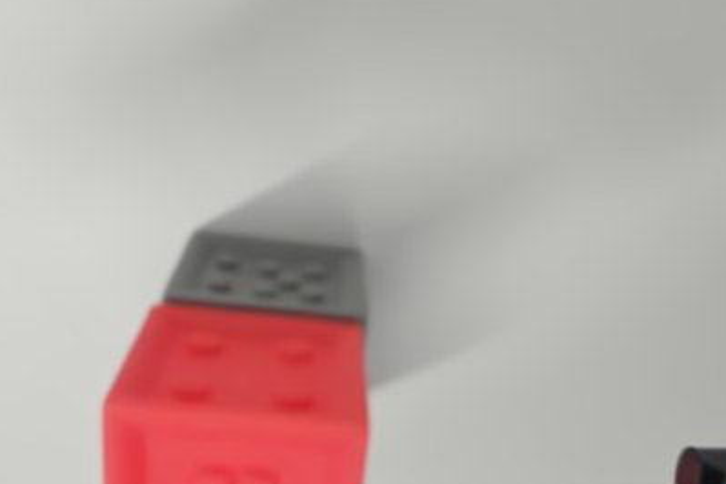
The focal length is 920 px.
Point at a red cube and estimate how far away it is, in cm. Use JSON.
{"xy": [233, 419], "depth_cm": 18.7}
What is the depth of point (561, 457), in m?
0.31
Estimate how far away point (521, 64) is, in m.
0.27
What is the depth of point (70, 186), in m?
0.28
